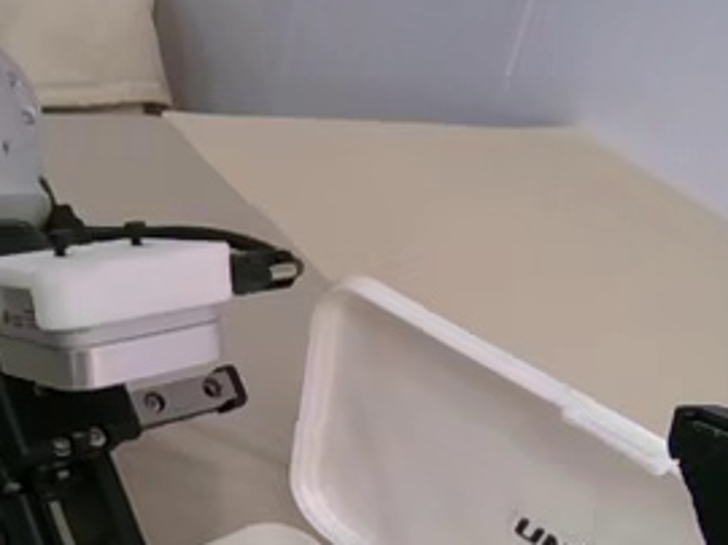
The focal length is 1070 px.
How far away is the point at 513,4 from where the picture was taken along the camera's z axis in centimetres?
95.8

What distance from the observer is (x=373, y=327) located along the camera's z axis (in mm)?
330

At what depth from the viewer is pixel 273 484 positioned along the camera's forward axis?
383 mm

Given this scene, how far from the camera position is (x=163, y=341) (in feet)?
0.760

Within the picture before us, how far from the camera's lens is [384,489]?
0.344 metres

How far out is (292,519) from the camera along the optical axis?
36.9 centimetres

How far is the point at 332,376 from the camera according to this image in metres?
0.348
